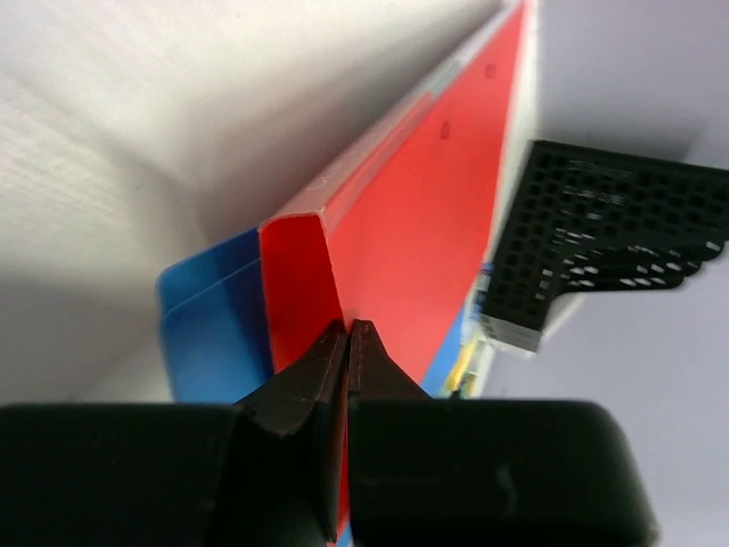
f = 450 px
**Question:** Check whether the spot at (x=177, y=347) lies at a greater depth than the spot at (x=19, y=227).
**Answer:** yes

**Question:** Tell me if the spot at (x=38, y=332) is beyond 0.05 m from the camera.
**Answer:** yes

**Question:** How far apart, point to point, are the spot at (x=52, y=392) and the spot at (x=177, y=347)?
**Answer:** roughly 0.033 m

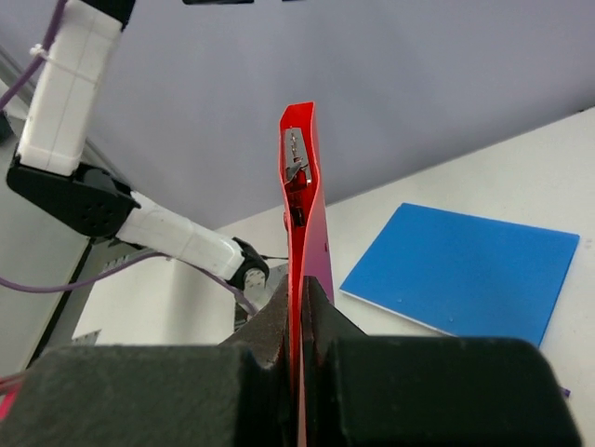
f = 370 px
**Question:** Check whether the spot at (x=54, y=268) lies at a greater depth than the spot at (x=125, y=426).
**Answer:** yes

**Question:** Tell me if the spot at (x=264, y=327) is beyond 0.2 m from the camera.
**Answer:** no

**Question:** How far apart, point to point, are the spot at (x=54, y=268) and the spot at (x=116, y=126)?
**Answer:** roughly 2.364 m

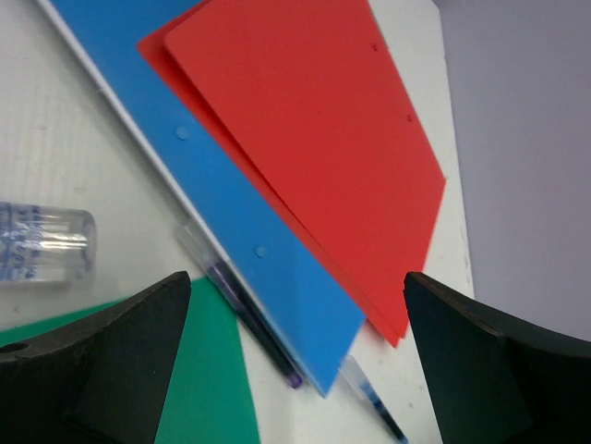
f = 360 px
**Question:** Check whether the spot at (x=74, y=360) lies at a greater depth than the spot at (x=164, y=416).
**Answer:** no

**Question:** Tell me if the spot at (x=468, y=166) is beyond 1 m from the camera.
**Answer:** no

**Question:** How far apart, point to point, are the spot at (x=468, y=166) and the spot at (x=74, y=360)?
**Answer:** roughly 0.572 m

